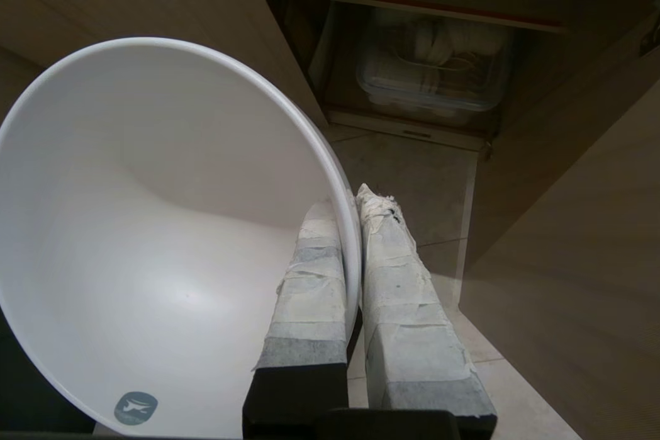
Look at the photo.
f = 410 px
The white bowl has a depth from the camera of 0.17 m.
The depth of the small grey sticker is 0.14 m.
